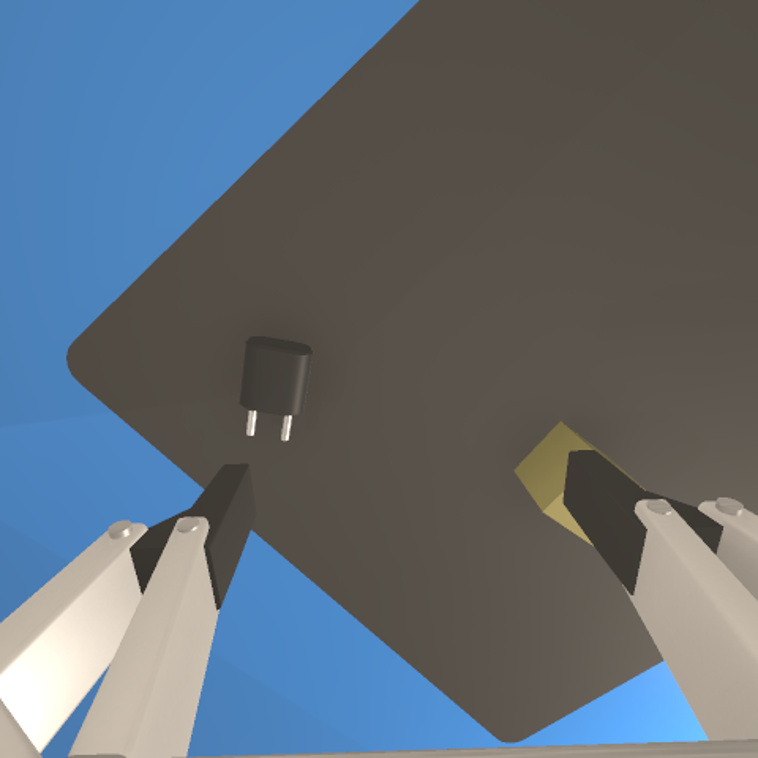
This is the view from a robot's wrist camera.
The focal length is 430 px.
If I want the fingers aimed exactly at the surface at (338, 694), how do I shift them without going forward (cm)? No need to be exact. I'd say 3 centimetres left and 26 centimetres down.
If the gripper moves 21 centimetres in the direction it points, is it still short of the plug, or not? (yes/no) No.
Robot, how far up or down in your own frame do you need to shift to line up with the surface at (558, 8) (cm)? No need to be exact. About 16 centimetres up.
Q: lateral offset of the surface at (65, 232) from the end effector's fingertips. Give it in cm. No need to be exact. From here, 16 centimetres left.
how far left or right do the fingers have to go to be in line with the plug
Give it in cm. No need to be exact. 6 centimetres left to line up with the plug.
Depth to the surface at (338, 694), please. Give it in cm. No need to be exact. Roughly 33 centimetres from the viewpoint.
